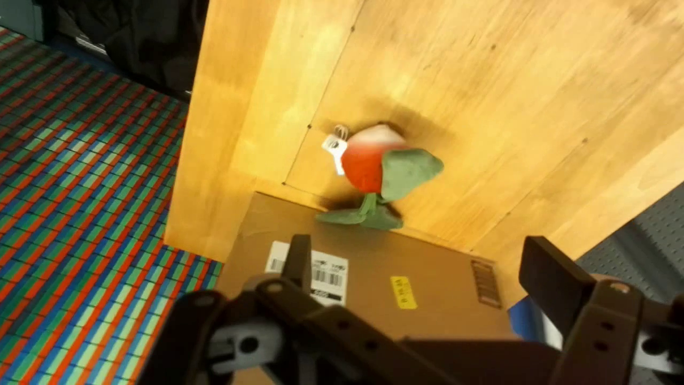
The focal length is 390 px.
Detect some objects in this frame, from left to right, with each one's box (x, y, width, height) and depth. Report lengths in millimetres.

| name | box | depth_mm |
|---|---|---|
| black bag | [60, 0, 148, 91] | 1270 |
| brown cardboard box | [215, 193, 299, 146] | 544 |
| red plush radish toy | [317, 124, 127, 105] | 452 |

